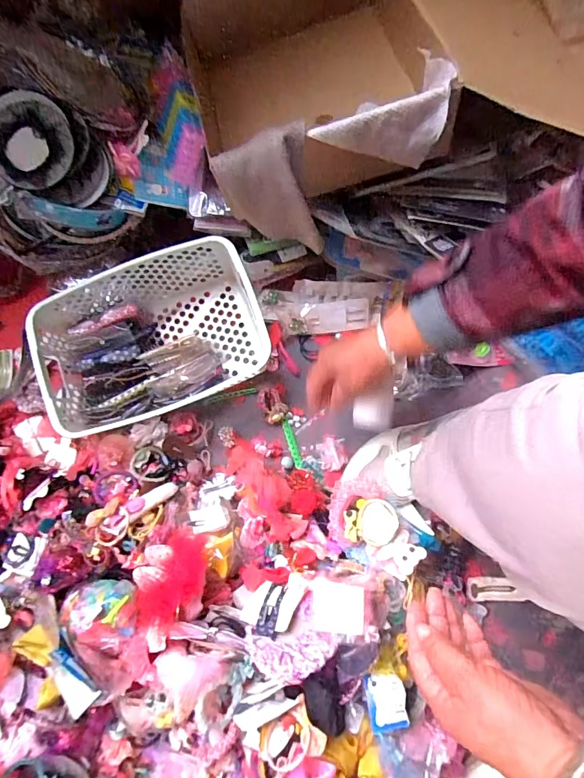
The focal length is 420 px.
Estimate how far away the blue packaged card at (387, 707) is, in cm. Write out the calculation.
Endpoints: (380, 673), (388, 733)
Real span ≈ 6.1 cm
Span in the image = √((388 − 380)² + (733 − 673)²) = 61 px
Distance from the camera = focal length × real span / span in the image = 420 × 6.1 / 61 = 42.0 cm
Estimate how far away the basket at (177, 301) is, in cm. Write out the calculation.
Endpoints: (35, 376), (256, 297)
Real span ≈ 32.4 cm
Span in the image = √((256 − 35)² + (376 − 297)²) = 235 px
Distance from the camera = focal length × real span / span in the image = 420 × 32.4 / 235 = 57.9 cm
